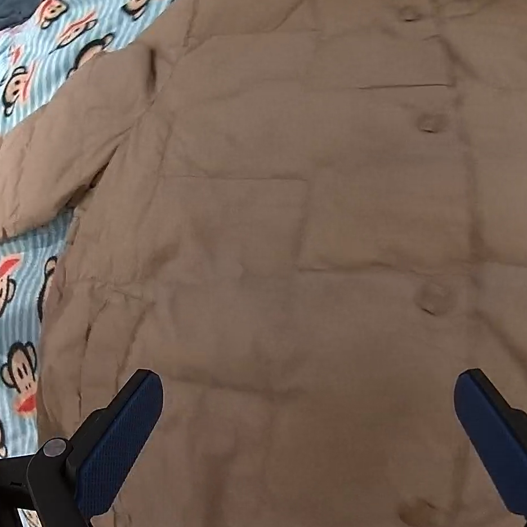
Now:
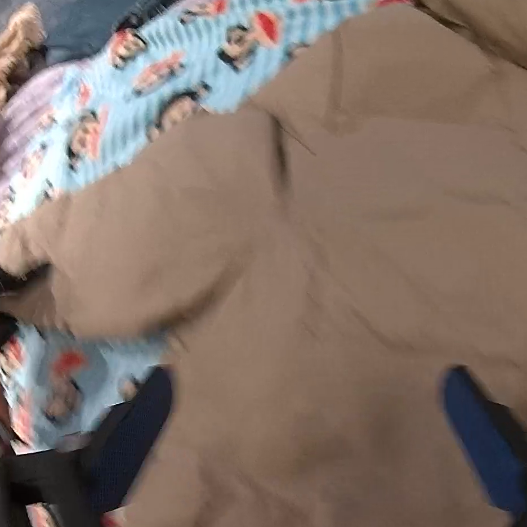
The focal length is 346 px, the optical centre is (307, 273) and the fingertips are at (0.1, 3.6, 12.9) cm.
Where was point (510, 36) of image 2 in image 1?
out of view
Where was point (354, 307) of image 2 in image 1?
[188, 155]
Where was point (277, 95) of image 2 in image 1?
[153, 33]
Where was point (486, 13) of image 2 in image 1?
out of view
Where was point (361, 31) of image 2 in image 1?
out of view
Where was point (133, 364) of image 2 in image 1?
[52, 245]
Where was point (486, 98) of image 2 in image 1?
[298, 12]
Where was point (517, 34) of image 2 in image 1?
out of view
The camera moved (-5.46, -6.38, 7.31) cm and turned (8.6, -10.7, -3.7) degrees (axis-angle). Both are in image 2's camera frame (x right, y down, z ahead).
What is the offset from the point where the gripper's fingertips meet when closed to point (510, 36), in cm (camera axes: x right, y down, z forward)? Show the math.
Match in image 1: out of view, so can't triangulate
Estimated depth ≈ 14.1 cm
Right of the camera ≈ 12.0 cm
Down from the camera ≈ -14.0 cm
From the fingertips = (right, down, depth) - fingertips = (12.0, -14.0, 14.1) - (0.1, 3.6, 12.9) = (11.9, -17.6, 1.2) cm
Would the fingertips close on that exact spot? no
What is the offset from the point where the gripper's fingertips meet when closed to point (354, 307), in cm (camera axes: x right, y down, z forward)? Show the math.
Match in image 1: (188, 155)
Lens distortion: too large to triangulate
Estimated depth ≈ 15.0 cm
Right of the camera = (x - centre x) * depth / focal length = (354 - 307) * 15.0 / 346 = 2.0 cm
Down from the camera = (y - centre y) * depth / focal length = (307 - 273) * 15.0 / 346 = 1.5 cm
From the fingertips = (right, down, depth) - fingertips = (2.0, 1.5, 15.0) - (0.1, 3.6, 12.9) = (1.9, -2.1, 2.1) cm
Would the fingertips close on that exact spot? no
